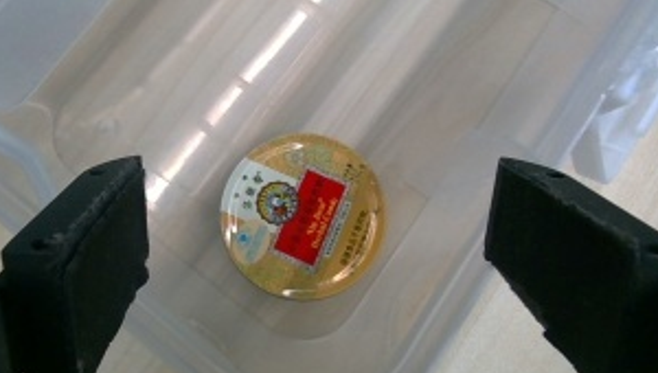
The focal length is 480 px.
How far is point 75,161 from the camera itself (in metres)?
0.22

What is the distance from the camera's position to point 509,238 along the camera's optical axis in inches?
3.87

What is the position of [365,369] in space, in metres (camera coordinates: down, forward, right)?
(0.081, 0.219, 0.015)

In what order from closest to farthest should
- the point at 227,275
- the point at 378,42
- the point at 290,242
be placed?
the point at 290,242 → the point at 227,275 → the point at 378,42

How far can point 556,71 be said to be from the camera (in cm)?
24.6

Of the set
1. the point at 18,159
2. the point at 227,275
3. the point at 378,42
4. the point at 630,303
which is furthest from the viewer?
the point at 378,42

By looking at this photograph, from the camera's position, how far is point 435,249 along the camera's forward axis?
22.9 centimetres

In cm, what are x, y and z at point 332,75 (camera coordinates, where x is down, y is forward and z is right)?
(-5.6, 23.8, 0.1)

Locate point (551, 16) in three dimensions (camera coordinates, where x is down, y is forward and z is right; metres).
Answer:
(-0.087, 0.251, 0.113)

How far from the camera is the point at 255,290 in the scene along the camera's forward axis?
0.722ft

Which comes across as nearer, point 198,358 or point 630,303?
point 630,303

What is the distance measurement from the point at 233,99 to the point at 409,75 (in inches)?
3.48

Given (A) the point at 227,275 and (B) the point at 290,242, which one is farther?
(A) the point at 227,275

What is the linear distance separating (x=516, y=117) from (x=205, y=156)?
15.3cm

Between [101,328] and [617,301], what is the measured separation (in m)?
0.08

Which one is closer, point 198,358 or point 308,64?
point 198,358

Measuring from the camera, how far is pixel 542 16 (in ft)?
0.82

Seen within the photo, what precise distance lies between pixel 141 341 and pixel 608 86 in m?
0.20

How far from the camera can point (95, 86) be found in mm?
228

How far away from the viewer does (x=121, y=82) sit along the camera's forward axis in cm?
22.9

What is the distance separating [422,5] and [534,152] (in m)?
0.09

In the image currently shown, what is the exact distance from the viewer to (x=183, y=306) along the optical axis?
0.22 metres

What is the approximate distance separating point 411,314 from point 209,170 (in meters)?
0.12
